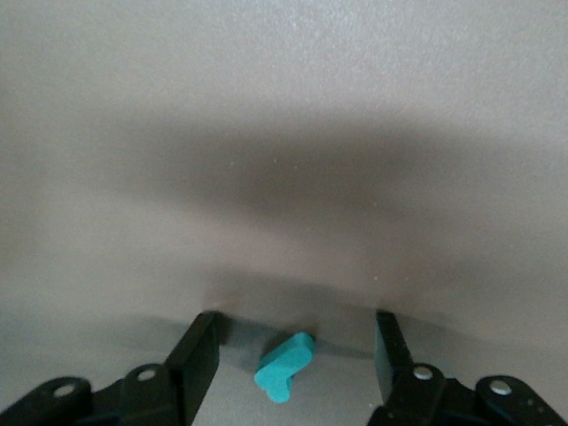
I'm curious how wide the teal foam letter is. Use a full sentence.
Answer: Side to side, the width of the teal foam letter is about 0.5 in.
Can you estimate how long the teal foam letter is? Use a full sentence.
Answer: Tip to tip, the teal foam letter measures about 1.1 in.
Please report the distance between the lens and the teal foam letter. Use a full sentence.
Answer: The scene depth at the teal foam letter is 5.8 in.
